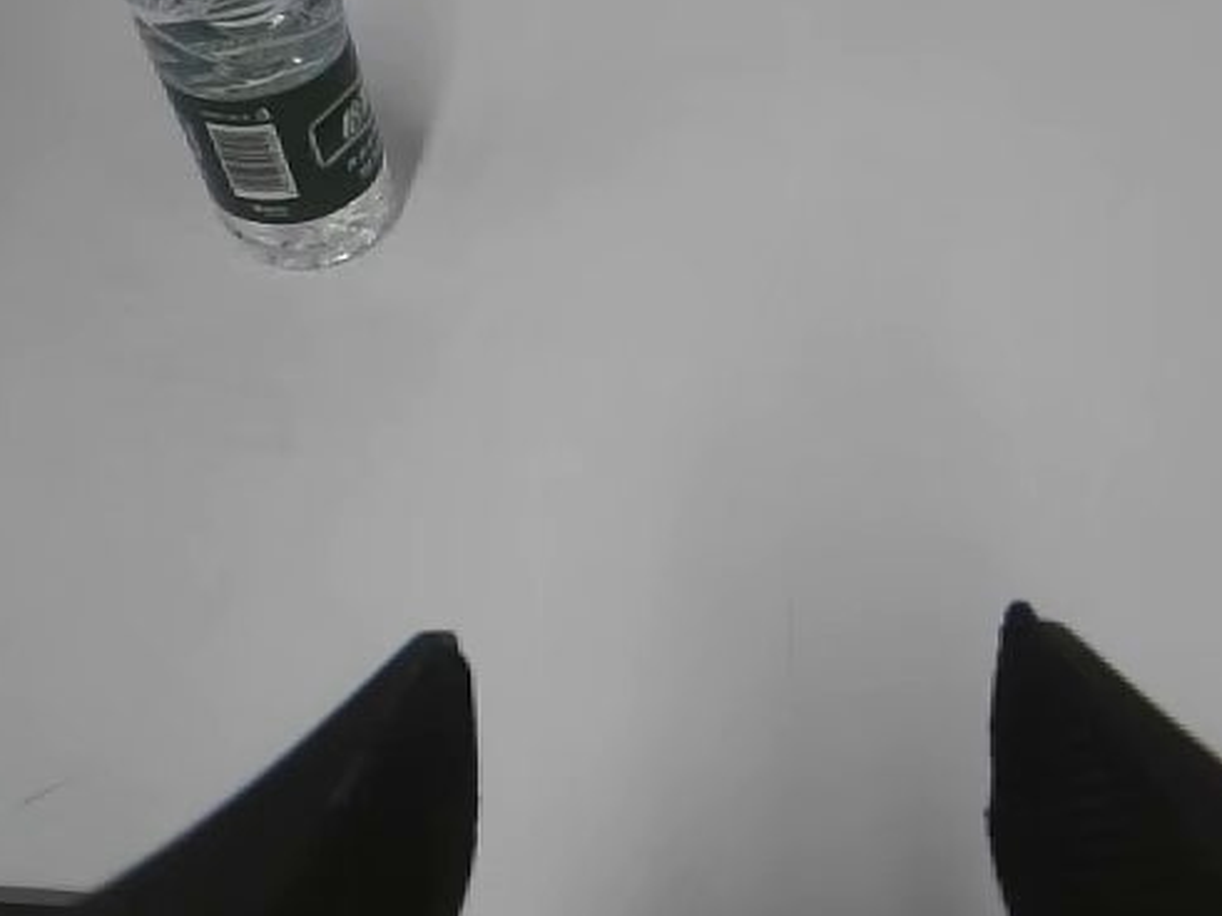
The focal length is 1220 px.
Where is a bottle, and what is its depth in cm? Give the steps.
Position in the image: (265, 80)
Opposite edges: (165, 92), (351, 37)
Size in pixels = √((351 - 165)² + (92 - 37)²) = 194 px
Physical size ≈ 5.8 cm
Distance from the camera = focal length × physical size / size in pixels = 1220 × 5.8 / 194 = 36.5 cm
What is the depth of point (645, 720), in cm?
34.7
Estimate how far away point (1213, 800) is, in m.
0.086
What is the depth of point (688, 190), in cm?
47.4
